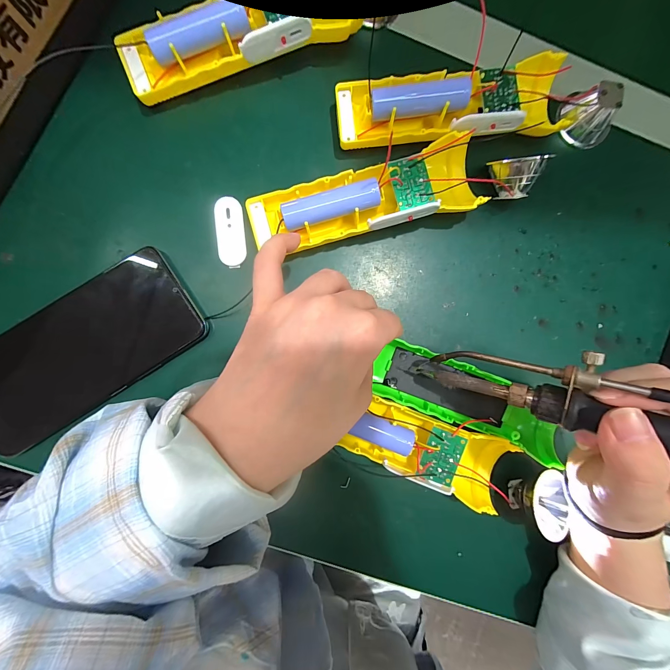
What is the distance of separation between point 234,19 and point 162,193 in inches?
4.70

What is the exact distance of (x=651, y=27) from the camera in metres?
0.636

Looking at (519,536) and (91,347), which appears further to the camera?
(91,347)

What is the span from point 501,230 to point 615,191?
0.329 ft

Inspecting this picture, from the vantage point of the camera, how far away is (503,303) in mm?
228

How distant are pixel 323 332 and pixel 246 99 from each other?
0.674ft

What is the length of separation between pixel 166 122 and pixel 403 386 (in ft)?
0.860

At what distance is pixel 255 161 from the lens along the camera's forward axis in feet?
0.708

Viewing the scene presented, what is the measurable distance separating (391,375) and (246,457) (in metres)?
0.129

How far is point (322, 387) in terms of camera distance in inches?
4.87

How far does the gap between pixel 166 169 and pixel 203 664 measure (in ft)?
1.057

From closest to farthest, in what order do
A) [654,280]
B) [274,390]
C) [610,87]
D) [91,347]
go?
1. [274,390]
2. [610,87]
3. [654,280]
4. [91,347]

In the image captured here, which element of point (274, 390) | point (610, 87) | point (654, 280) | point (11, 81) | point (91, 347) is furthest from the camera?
point (91, 347)

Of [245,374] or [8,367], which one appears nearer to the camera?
[245,374]

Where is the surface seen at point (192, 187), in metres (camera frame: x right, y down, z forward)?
(-0.104, -0.108, 0.214)

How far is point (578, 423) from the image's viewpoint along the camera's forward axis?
13.9 cm

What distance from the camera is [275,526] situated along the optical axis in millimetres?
206

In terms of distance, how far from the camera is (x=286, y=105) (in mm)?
218

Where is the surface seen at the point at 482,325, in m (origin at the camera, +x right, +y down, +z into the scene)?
(0.115, -0.007, 0.229)

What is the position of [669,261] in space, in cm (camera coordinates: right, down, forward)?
(26.9, -5.9, 23.5)

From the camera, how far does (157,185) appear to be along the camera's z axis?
213mm

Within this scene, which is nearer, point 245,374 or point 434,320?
point 245,374

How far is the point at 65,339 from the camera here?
308 mm
